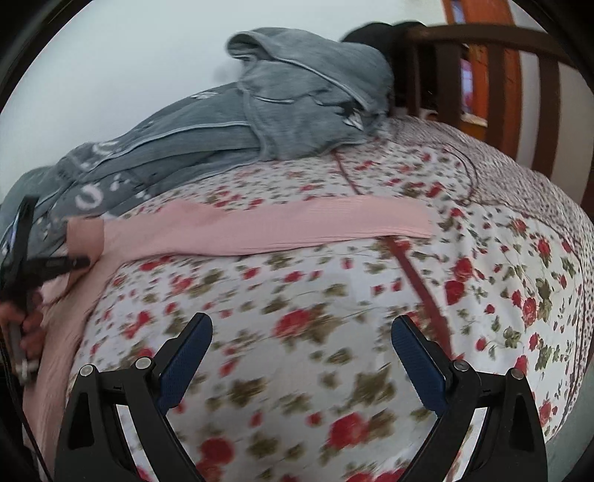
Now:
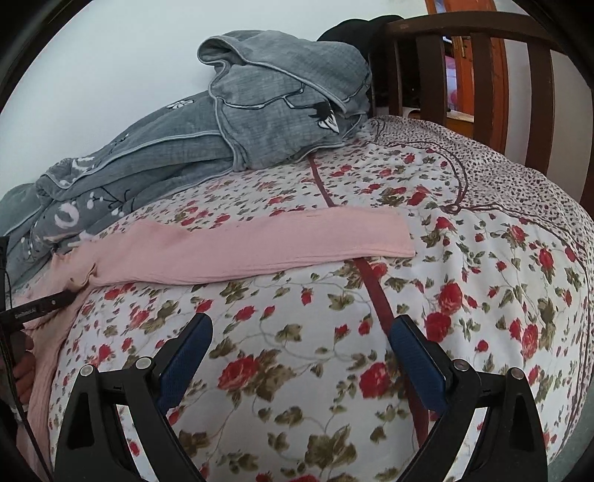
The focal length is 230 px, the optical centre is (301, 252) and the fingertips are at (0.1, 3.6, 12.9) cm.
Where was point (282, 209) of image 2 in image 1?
[314, 195]
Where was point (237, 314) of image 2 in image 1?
[284, 278]
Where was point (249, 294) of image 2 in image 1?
[293, 262]
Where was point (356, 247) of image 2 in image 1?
[385, 227]
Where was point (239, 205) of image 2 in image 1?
[271, 190]
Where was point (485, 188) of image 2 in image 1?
[493, 187]
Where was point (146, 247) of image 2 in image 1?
[183, 224]
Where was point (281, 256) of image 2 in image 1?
[319, 233]
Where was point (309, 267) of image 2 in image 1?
[346, 241]
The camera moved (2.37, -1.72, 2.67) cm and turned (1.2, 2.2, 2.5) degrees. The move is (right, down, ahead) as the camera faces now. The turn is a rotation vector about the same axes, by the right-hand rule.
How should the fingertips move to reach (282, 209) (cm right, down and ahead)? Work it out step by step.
Same point in image 1: (314, 195)
Lens distortion: small
With the camera's turn undone = (314, 195) rotated by (-1.2, -2.2, -2.5) degrees = (303, 200)
Shift in x = 303 - 282 = 21 px
Pixels from centre = 303 - 301 = 2 px
Depth = (focal length * move right - pixels from centre * move ahead) / shift = (230 * 2.37 - 2 * 2.67) / 21 = (545.1 - 5.34) / 21 = 539.76 / 21 = 25.7 cm
Right of the camera = (x - centre x) * depth / focal length = (282 - 301) * 25.7 / 230 = -2.1 cm
Down from the camera = (y - centre y) * depth / focal length = (209 - 252) * 25.7 / 230 = -4.8 cm
From the fingertips = (right, down, depth) - fingertips = (-2.1, -4.8, 25.7) - (0.1, 3.6, 12.9) = (-2.2, -8.4, 12.8) cm
Between the fingers? no
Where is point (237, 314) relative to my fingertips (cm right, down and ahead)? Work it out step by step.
Same point in image 1: (284, 278)
Lens distortion: too large to triangulate
Estimated depth ~ 14.0 cm
Right of the camera ~ -4.1 cm
Down from the camera ~ 4.0 cm
From the fingertips = (right, down, depth) - fingertips = (-4.1, 4.0, 14.0) - (0.1, 3.6, 12.9) = (-4.2, 0.4, 1.1) cm
Between the fingers? maybe
